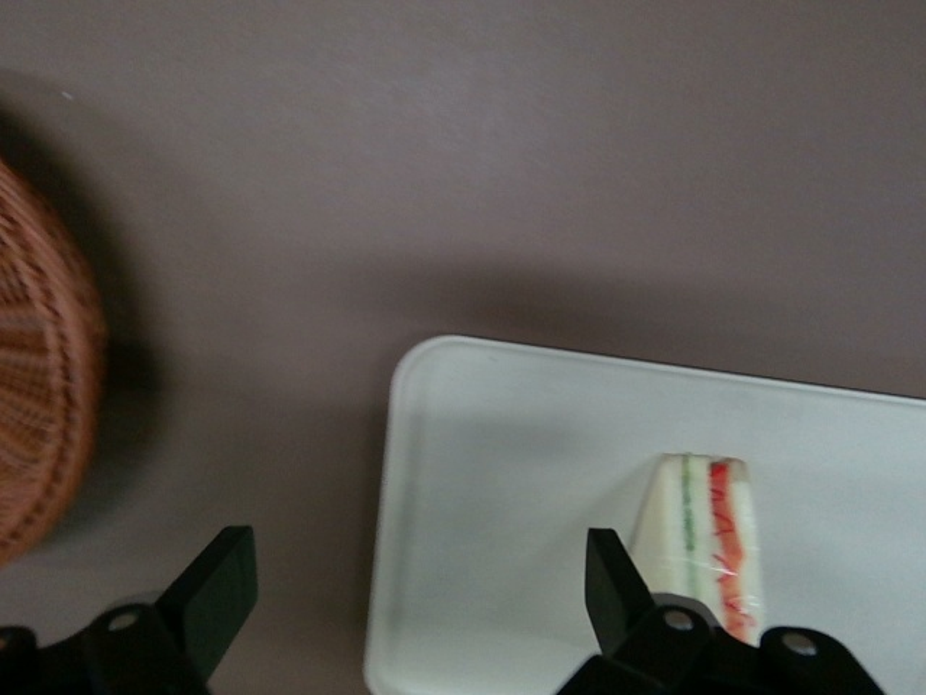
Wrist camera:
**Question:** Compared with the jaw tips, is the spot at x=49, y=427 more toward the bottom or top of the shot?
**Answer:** top

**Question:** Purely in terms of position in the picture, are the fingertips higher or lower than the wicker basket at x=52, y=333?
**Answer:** lower

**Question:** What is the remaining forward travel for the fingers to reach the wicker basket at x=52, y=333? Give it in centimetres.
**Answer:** approx. 10.4 cm

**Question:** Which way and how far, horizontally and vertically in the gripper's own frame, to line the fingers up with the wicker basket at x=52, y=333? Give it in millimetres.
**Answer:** left 179 mm, up 46 mm

